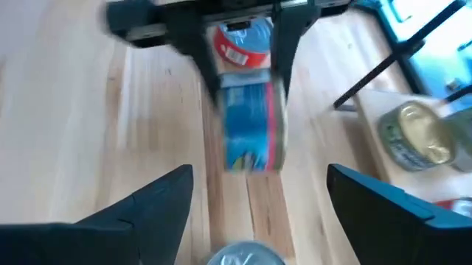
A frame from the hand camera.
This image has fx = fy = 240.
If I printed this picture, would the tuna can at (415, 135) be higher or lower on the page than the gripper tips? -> higher
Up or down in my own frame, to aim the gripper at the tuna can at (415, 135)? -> down
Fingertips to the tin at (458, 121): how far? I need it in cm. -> about 34.0 cm
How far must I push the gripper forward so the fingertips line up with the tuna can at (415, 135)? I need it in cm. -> about 16.0 cm
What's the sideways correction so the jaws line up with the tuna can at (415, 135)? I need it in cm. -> right by 19.0 cm
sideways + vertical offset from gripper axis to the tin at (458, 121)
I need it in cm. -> right by 27.2 cm, then down by 3.9 cm
